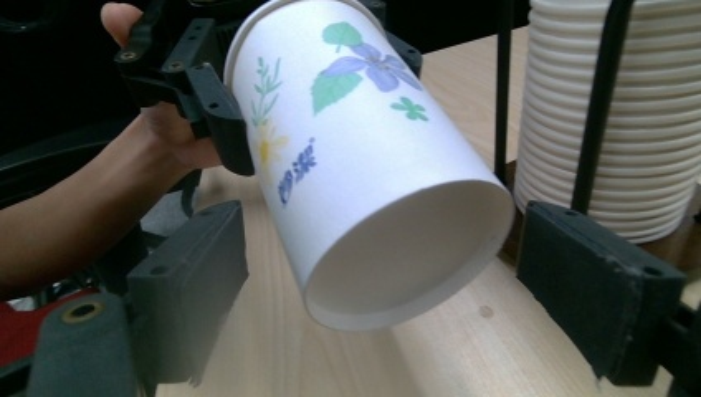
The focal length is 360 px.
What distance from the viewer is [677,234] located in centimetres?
15.9

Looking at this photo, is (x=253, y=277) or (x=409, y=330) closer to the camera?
(x=409, y=330)

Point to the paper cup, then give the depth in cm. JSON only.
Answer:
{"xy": [372, 157], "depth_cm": 5.7}

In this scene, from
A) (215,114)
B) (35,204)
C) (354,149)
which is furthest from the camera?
(35,204)

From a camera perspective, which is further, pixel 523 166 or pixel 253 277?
pixel 253 277

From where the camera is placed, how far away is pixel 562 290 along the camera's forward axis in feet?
0.315

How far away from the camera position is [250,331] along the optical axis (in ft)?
0.578

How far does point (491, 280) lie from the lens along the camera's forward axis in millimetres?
172

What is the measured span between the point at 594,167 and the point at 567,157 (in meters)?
0.017

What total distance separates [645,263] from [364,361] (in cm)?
10.9

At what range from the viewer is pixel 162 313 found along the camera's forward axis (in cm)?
7.5

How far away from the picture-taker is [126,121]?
40.0 cm

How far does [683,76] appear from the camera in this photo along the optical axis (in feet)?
0.386

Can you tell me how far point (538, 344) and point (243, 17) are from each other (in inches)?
7.48

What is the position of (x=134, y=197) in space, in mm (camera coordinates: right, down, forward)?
(-158, 0, 262)

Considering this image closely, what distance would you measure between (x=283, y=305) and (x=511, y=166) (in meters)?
0.161

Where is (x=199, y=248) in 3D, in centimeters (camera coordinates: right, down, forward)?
(-3.6, 1.2, 8.6)

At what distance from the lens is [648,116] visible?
126 millimetres
